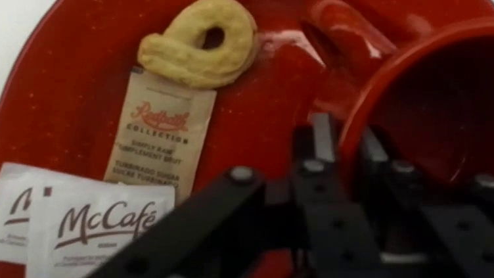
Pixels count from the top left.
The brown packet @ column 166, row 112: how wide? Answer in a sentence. Side to side, the width of the brown packet @ column 166, row 112 is about 1.6 inches.
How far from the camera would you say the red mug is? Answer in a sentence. Along the camera's viewing axis, the red mug is 7.3 inches out.
